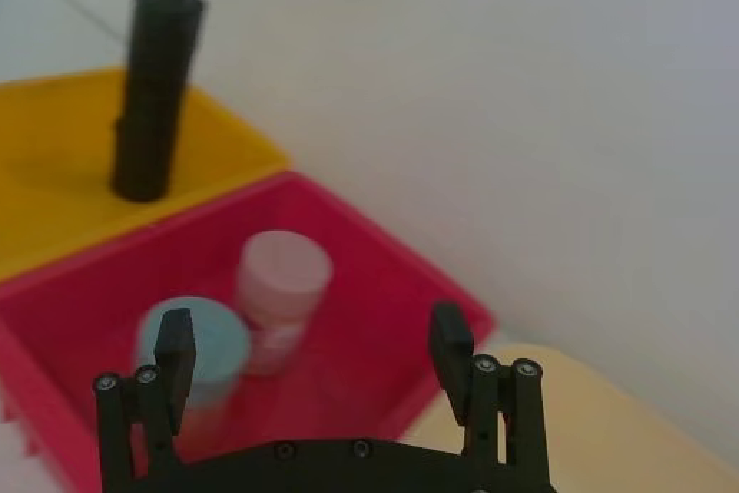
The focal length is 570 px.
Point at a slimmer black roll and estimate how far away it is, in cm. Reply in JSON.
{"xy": [168, 12], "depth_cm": 36.2}
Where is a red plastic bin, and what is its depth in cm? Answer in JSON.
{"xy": [58, 324], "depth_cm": 30.5}
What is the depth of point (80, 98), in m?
0.46
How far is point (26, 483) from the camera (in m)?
0.27
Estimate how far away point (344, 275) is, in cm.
40.9
